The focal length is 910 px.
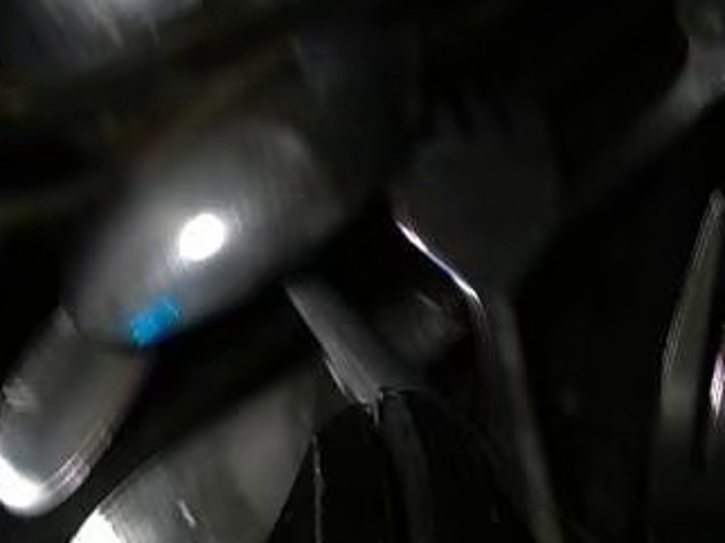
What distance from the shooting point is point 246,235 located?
0.415 feet

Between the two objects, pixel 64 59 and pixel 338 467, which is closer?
pixel 338 467

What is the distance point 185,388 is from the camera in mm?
127

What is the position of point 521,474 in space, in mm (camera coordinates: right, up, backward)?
(19, -25, -112)

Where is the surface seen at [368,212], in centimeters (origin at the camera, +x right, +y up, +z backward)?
(0.1, 0.9, -13.3)

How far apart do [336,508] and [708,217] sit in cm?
9.0

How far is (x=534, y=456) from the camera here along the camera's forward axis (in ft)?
0.373

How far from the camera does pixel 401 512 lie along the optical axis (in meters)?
0.081

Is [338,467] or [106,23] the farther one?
[106,23]

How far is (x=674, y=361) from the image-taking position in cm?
13.4

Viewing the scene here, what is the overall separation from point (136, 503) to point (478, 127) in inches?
2.84

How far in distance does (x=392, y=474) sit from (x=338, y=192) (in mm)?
55

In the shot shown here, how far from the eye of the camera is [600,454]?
127 millimetres

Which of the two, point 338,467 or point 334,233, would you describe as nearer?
point 338,467

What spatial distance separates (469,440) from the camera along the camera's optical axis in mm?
93

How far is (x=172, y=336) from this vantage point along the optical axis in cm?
12.5

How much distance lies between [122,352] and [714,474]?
0.082m

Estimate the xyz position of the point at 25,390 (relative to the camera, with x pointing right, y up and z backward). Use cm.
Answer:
(-4.6, -1.6, -12.2)

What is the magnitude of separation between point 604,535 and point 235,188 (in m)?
0.067

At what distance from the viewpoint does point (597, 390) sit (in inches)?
5.21
